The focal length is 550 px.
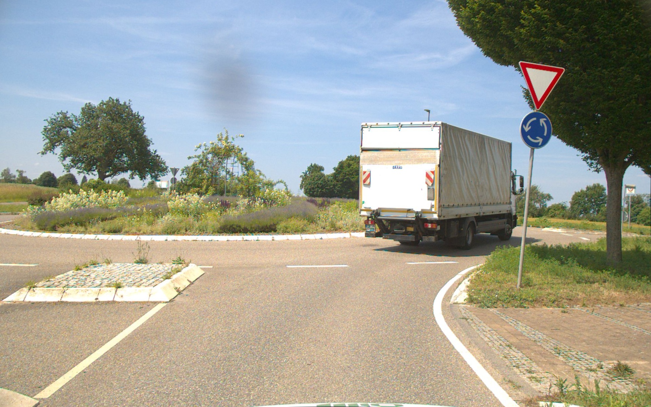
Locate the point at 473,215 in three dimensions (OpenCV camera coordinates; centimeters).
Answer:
(455, 46, 1749)

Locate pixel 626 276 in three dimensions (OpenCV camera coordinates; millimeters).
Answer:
(5415, 1337, 10024)

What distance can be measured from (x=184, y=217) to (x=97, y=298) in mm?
12943

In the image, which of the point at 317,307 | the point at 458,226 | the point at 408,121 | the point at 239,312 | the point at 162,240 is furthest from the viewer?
the point at 162,240

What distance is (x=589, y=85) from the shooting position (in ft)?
32.5

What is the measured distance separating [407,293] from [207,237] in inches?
424

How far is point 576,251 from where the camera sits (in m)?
13.6

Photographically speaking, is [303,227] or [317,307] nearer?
[317,307]

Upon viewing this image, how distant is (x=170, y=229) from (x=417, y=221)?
901cm

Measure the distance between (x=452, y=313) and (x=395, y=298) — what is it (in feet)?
4.10

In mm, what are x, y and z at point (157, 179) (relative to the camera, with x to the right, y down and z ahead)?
(-22629, -2532, 71425)

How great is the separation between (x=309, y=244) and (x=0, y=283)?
9.64 metres

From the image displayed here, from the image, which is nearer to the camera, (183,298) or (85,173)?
(183,298)

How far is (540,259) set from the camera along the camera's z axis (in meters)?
12.3

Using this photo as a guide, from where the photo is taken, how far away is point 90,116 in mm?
68261

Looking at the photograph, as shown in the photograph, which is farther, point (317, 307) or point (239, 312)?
point (317, 307)

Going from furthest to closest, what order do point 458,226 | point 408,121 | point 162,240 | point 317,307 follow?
point 162,240, point 458,226, point 408,121, point 317,307

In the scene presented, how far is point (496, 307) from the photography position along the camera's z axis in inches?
324

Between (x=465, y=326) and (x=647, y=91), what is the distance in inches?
231

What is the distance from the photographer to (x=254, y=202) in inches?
952

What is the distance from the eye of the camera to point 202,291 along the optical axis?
8.93m

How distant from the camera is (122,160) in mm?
73704

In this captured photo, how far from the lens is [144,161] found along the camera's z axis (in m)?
68.3
